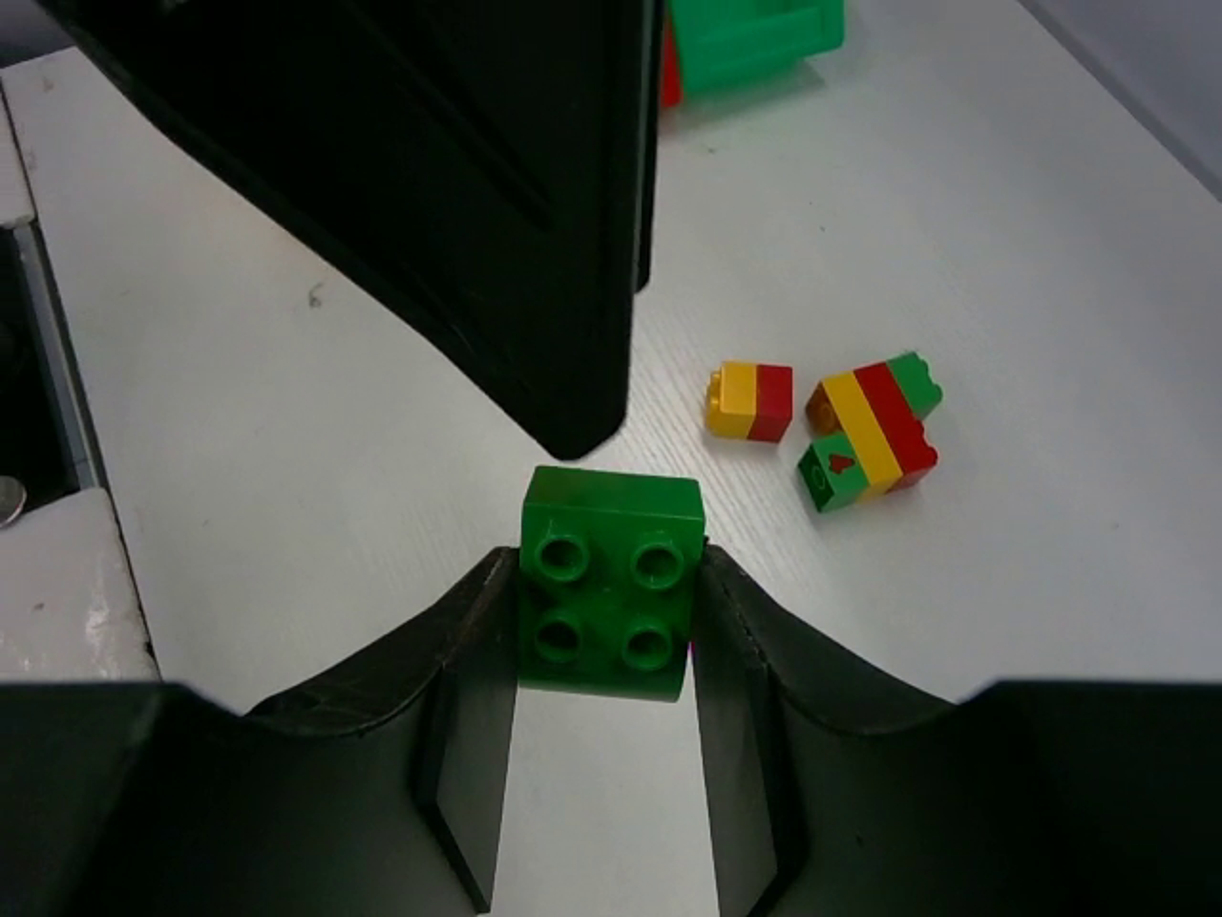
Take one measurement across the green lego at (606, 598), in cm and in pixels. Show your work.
Real span ≈ 4.0 cm
Endpoints: (598, 692), (617, 475)
Apparent span = sqrt((617 - 598)^2 + (692 - 475)^2) = 218 px
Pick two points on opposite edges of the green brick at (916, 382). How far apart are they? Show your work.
Real span ≈ 3.4 cm
Endpoints: (901, 354), (931, 409)
Apparent span = sqrt((931 - 901)^2 + (409 - 354)^2) = 63 px
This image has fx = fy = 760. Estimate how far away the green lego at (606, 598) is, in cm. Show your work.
Distance = focal length * real span / apparent span = 760 * 4.0 / 218 = 13.9 cm
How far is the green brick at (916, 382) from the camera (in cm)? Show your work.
Distance = focal length * real span / apparent span = 760 * 3.4 / 63 = 41.0 cm
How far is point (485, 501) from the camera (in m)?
0.403
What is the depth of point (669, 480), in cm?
13.8
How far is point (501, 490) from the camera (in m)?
0.406
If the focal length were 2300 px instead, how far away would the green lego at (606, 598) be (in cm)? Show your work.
Distance = focal length * real span / apparent span = 2300 * 4.0 / 218 = 42.2 cm
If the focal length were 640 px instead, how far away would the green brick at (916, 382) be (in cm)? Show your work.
Distance = focal length * real span / apparent span = 640 * 3.4 / 63 = 34.5 cm
